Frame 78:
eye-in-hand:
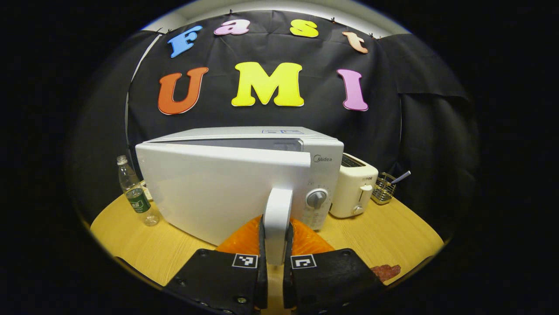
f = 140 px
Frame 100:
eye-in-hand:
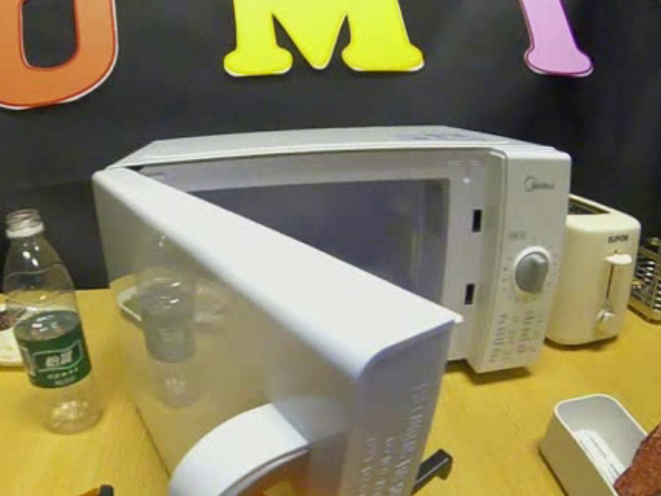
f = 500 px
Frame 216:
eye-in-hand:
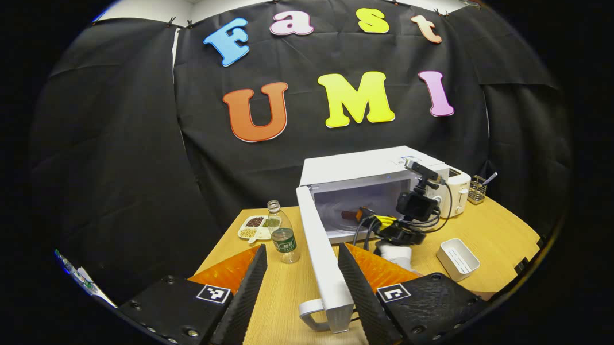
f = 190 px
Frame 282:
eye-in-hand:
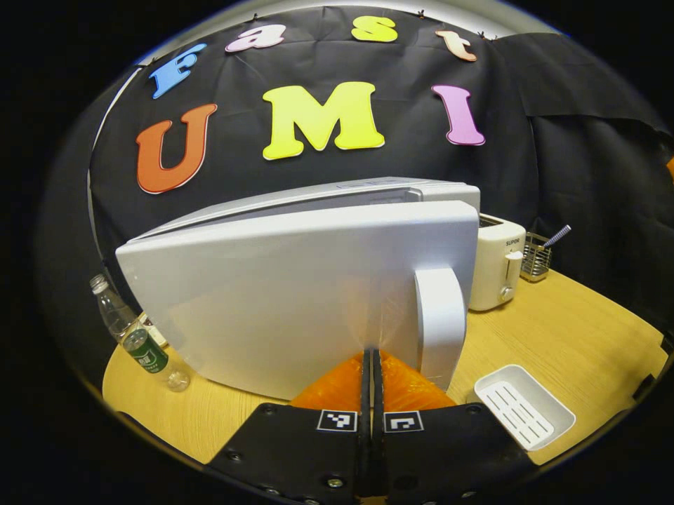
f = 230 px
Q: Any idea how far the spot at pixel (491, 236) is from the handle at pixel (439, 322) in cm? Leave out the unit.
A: 23.9
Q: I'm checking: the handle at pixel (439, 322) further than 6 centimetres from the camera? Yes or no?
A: Yes.
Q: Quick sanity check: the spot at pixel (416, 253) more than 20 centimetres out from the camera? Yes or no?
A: No.
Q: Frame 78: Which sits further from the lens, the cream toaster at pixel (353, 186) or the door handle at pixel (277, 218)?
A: cream toaster
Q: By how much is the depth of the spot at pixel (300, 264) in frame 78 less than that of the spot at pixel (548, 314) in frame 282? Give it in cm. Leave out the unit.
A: 18.4
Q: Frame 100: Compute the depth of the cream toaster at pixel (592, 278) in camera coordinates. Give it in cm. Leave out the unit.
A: 48.4
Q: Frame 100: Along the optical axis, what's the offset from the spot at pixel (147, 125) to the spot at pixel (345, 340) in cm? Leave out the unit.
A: -59.4
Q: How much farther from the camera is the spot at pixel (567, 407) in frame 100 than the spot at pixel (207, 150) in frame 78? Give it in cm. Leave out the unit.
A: 21.1
